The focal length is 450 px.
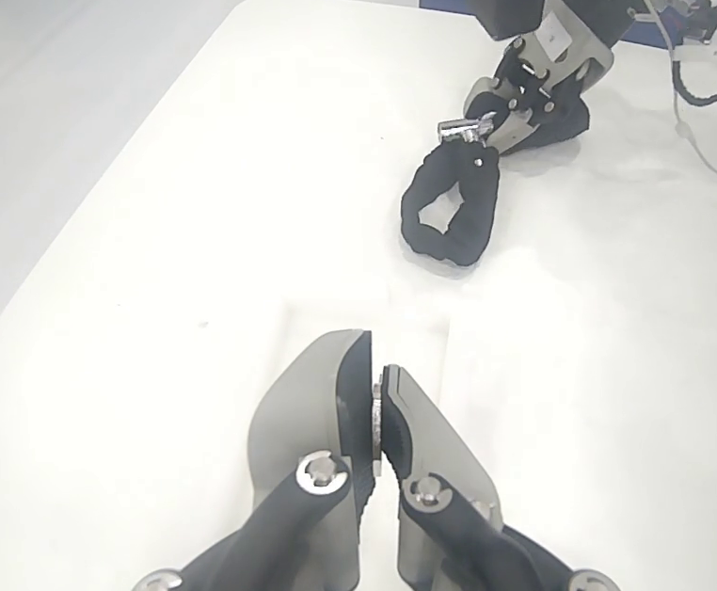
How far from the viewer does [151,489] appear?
31.1 centimetres

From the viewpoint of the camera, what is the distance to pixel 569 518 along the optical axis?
0.269 metres

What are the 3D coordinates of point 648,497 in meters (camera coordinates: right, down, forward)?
(0.194, 0.132, 0.269)

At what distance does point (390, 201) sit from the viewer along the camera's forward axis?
0.436 meters

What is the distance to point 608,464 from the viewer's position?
0.285m

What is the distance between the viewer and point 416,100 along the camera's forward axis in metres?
0.510

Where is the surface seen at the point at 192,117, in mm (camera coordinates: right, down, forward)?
(-181, -193, 533)

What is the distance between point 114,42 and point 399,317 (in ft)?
7.097

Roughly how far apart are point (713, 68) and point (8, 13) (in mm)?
2886

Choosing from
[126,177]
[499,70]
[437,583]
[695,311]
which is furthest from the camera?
[126,177]

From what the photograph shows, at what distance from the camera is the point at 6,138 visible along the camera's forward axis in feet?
5.718

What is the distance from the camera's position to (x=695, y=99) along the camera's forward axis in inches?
17.09

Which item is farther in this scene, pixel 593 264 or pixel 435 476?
pixel 593 264

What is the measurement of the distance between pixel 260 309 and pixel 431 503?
320mm

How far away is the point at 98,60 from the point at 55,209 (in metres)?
0.768

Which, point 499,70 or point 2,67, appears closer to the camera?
point 499,70

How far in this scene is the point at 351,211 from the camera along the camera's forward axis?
434 mm

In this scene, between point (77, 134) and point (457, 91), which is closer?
point (457, 91)

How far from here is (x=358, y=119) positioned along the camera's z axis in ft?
1.650

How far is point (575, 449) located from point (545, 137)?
277 mm

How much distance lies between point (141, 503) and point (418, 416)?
0.945 ft

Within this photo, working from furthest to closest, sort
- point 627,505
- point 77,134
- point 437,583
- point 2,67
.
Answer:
point 2,67 → point 77,134 → point 627,505 → point 437,583

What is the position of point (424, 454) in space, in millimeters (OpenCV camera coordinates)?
(15, 35, 96)
